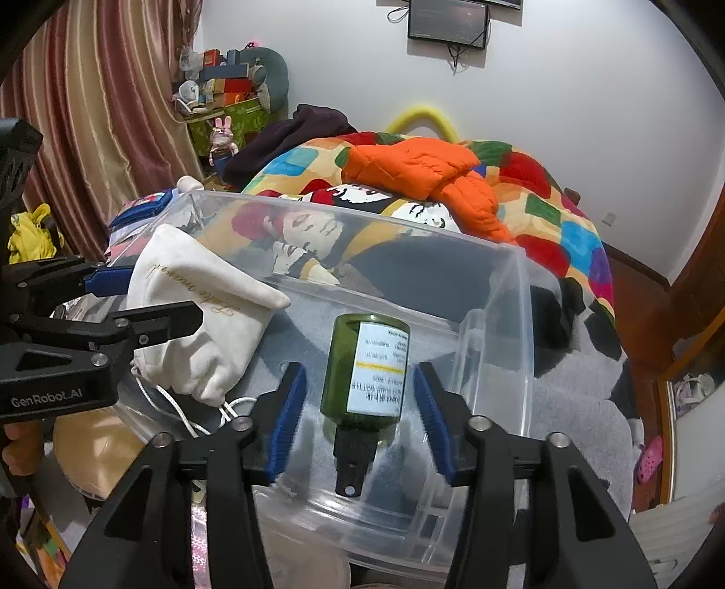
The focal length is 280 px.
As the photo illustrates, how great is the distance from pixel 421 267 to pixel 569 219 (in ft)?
2.001

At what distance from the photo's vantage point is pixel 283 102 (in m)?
1.367

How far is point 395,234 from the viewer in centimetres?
16.3

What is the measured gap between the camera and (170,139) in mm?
1242

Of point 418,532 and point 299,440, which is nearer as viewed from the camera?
point 418,532

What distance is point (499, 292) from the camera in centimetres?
16.1

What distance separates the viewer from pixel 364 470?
121mm

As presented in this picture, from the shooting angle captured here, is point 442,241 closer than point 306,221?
Yes

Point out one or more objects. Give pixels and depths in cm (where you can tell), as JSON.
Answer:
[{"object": "green glass spray bottle", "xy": [368, 367]}, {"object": "grey blanket", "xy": [585, 403], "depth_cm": 13.5}, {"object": "bin", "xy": [521, 318], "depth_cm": 11.1}]

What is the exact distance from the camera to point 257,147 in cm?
74.8

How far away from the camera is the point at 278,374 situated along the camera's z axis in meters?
0.174

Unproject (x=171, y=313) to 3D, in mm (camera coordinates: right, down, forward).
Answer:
(-90, 6, 114)

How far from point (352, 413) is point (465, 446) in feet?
0.194

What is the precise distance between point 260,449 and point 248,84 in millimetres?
1873

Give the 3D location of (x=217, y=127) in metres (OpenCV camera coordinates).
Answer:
(-0.555, -0.689, 0.859)

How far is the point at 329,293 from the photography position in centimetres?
21.7

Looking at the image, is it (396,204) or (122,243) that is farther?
(122,243)

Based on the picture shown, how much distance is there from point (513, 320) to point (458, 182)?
0.307m
